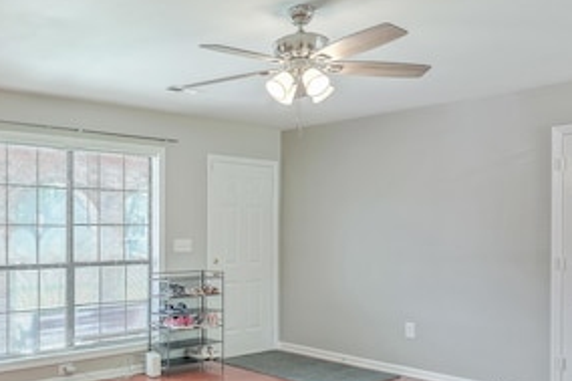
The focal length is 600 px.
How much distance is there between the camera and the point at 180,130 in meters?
5.81

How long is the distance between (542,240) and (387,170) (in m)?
1.47

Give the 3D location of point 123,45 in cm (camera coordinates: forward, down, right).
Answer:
(354, -87, -98)

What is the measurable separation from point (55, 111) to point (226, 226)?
86.1 inches

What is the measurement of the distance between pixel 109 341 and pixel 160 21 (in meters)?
3.09

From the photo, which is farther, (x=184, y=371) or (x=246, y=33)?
(x=184, y=371)

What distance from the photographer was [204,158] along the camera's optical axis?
6.00m

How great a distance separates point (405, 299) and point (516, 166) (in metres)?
1.47

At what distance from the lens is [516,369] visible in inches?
205

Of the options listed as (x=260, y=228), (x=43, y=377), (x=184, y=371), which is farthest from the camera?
(x=260, y=228)

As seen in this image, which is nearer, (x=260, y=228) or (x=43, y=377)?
(x=43, y=377)

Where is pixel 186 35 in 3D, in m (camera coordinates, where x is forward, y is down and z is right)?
(3.43, -0.88, -0.58)

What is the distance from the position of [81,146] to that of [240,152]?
190 centimetres

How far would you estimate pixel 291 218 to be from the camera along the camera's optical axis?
22.1 ft

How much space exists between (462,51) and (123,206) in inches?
117

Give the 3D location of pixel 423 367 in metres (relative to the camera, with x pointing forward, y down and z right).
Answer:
(5.68, 1.61, 1.19)

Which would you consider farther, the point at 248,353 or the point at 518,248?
the point at 248,353

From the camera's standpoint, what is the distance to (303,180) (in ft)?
21.9

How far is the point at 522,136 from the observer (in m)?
5.30

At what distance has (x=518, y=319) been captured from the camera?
5211 mm

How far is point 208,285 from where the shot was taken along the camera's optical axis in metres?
5.95

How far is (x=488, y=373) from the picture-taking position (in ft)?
17.5

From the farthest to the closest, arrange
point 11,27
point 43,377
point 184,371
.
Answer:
point 184,371 → point 43,377 → point 11,27
